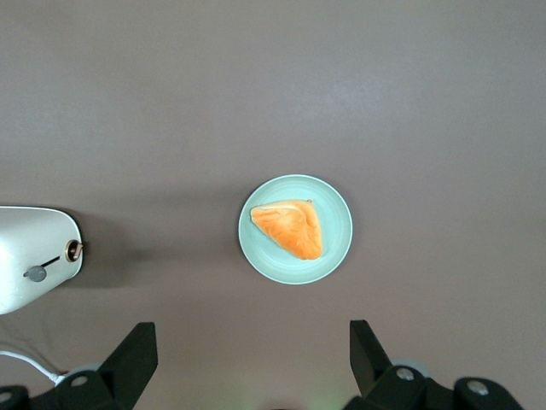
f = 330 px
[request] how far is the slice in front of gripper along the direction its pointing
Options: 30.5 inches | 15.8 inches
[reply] 15.8 inches
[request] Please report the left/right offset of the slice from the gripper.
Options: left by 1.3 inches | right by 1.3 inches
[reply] right by 1.3 inches
